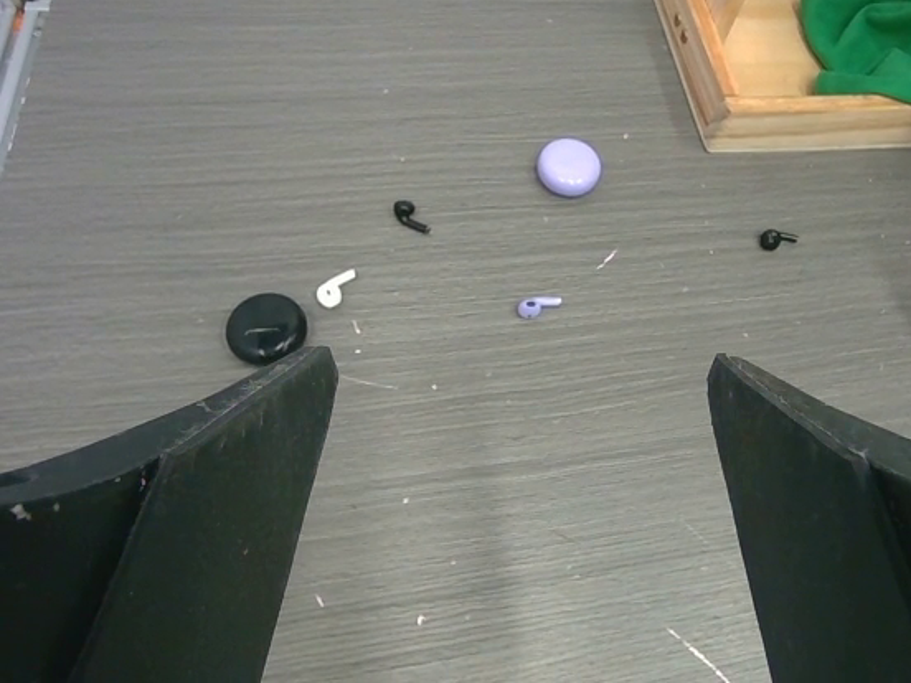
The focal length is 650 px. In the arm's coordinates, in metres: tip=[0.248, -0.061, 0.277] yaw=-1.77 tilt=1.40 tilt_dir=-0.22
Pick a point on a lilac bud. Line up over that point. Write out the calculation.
Lilac bud: pixel (537, 304)
Where the gripper would land: (469, 539)
Gap right in the picture ≈ 0.038 m
Gap up in the picture ≈ 0.151 m
Picture right, in the arm's axes = (cos(yaw), sin(yaw)) = (cos(-1.77), sin(-1.77)) = (-0.198, -0.980)
Picture up, in the arm's axes = (-sin(yaw), cos(yaw)) = (0.980, -0.198)
Move = gap right × picture right + gap up × picture up = 0.038 × (-0.198, -0.980) + 0.151 × (0.980, -0.198) = (0.140, -0.067) m
Target = tip + move = (0.248, -0.061) + (0.140, -0.067) = (0.388, -0.128) m
Length of the move = √(0.140² + (-0.067)²) = 0.155 m
Lined up before moving (within 0.02 m)? 0.155 ≥ 0.02, so no
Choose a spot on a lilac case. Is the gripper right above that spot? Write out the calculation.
Lilac case: pixel (568, 167)
Where the gripper would land: (469, 539)
Gap right in the picture ≈ 0.060 m
Gap up in the picture ≈ 0.262 m
Picture right, in the arm's axes = (cos(yaw), sin(yaw)) = (cos(-1.77), sin(-1.77)) = (-0.198, -0.980)
Picture up, in the arm's axes = (-sin(yaw), cos(yaw)) = (0.980, -0.198)
Move = gap right × picture right + gap up × picture up = 0.060 × (-0.198, -0.980) + 0.262 × (0.980, -0.198) = (0.245, -0.111) m
Target = tip + move = (0.248, -0.061) + (0.245, -0.111) = (0.493, -0.172) m
Length of the move = √(0.245² + (-0.111)²) = 0.269 m
Lined up (within 0.02 m)? 0.269 ≥ 0.02, so no
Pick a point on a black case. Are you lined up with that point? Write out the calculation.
Black case: pixel (264, 329)
Where the gripper would land: (469, 539)
Gap right in the picture ≈ -0.135 m
Gap up in the picture ≈ 0.117 m
Picture right, in the arm's axes = (cos(yaw), sin(yaw)) = (cos(-1.77), sin(-1.77)) = (-0.198, -0.980)
Picture up, in the arm's axes = (-sin(yaw), cos(yaw)) = (0.980, -0.198)
Move = gap right × picture right + gap up × picture up = -0.135 × (-0.198, -0.980) + 0.117 × (0.980, -0.198) = (0.141, 0.109) m
Target = tip + move = (0.248, -0.061) + (0.141, 0.109) = (0.389, 0.048) m
Length of the move = √(0.141² + 0.109²) = 0.178 m
Lined up (within 0.02 m)? 0.178 ≥ 0.02, so no
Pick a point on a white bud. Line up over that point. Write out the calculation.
White bud: pixel (335, 287)
Where the gripper would land: (469, 539)
Gap right in the picture ≈ -0.098 m
Gap up in the picture ≈ 0.157 m
Picture right, in the arm's axes = (cos(yaw), sin(yaw)) = (cos(-1.77), sin(-1.77)) = (-0.198, -0.980)
Picture up, in the arm's axes = (-sin(yaw), cos(yaw)) = (0.980, -0.198)
Move = gap right × picture right + gap up × picture up = -0.098 × (-0.198, -0.980) + 0.157 × (0.980, -0.198) = (0.173, 0.065) m
Target = tip + move = (0.248, -0.061) + (0.173, 0.065) = (0.421, 0.004) m
Length of the move = √(0.173² + 0.065²) = 0.185 m
Lined up before moving (within 0.02 m)? 0.185 ≥ 0.02, so no
